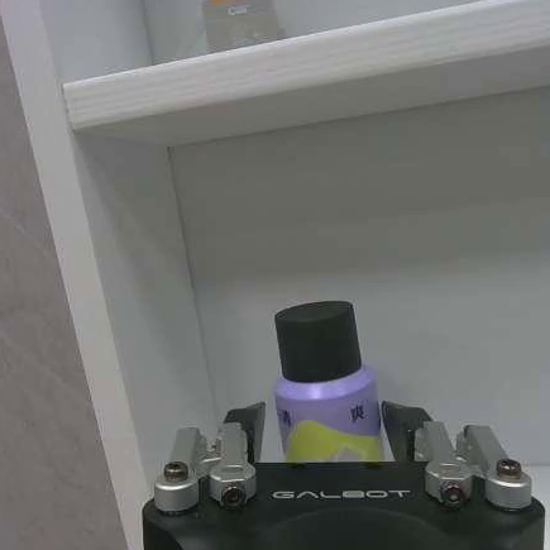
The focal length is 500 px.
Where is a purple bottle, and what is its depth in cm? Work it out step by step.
Location: (326, 400)
Edge pixels: (275, 389), (374, 378)
Size in the image = √((374 - 275)² + (389 - 378)²) = 100 px
Actual size ≈ 4.2 cm
Depth = focal length · actual size / size in the image = 500 · 4.2 / 100 = 21.0 cm
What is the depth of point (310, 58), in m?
0.171
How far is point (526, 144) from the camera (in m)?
0.251
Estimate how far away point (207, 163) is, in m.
0.278
